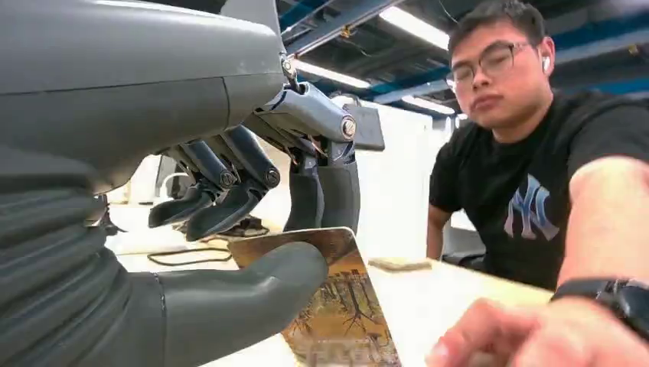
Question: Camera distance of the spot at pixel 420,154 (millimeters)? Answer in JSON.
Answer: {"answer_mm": 568}

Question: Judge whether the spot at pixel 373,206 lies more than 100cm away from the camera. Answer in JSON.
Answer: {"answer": false}

